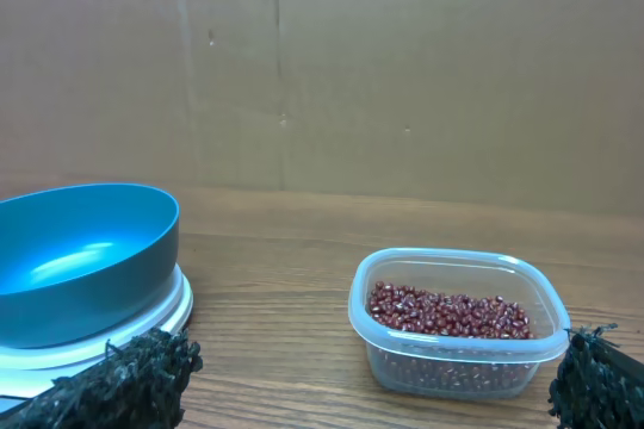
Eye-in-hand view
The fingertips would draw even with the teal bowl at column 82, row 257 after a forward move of 0.23 meters.
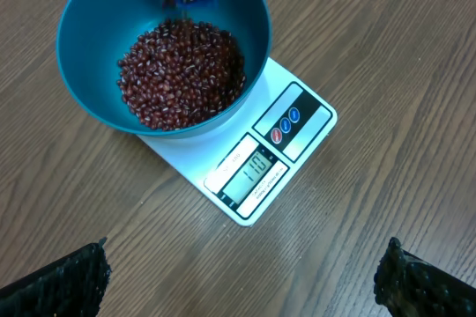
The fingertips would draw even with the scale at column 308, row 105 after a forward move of 0.22 meters.
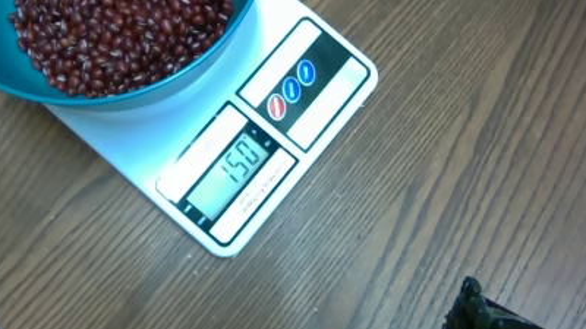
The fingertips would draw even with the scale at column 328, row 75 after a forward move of 0.21 meters.
